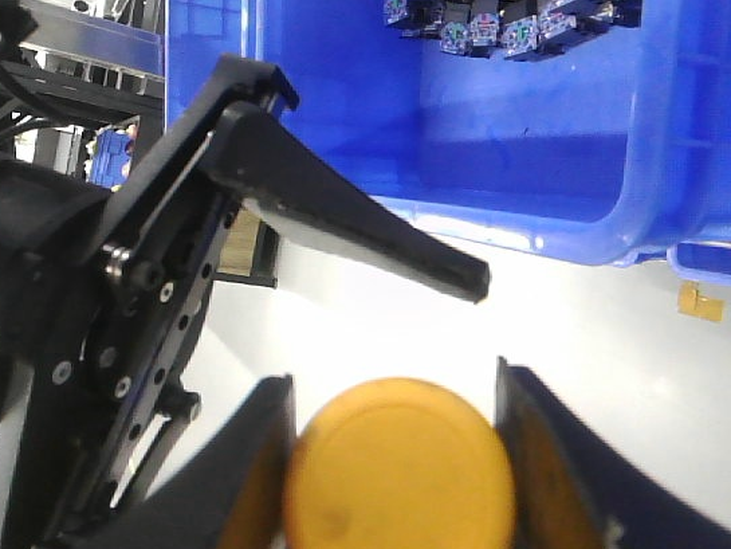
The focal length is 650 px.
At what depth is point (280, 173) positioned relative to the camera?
0.532 ft

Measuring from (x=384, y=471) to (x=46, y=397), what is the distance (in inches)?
4.12

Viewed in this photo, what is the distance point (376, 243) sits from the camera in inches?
6.31

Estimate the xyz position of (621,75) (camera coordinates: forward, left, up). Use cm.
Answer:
(38.4, -15.3, 11.9)

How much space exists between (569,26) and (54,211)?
323 mm

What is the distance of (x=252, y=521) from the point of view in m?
0.089

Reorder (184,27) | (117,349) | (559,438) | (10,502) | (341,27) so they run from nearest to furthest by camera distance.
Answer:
(559,438) → (10,502) → (117,349) → (341,27) → (184,27)

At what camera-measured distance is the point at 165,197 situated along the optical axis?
0.178m

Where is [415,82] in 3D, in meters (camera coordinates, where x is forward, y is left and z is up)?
(0.596, -0.046, 0.176)

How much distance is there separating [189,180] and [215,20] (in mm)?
731

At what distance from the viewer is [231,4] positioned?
83.6 centimetres

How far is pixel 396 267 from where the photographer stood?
0.539 ft

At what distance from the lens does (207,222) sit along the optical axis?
188 mm

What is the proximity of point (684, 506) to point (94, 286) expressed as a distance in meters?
0.143

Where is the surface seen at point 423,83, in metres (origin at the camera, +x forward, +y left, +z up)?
(0.592, -0.053, 0.174)

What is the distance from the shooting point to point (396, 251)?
0.161 meters

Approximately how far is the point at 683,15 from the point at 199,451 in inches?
7.08

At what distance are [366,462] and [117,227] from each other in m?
0.107

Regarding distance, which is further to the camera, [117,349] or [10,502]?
[117,349]

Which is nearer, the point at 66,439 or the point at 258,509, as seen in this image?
the point at 258,509

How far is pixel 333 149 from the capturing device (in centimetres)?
58.3

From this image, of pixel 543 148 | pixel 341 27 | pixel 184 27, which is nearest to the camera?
pixel 543 148

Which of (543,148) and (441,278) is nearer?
(441,278)
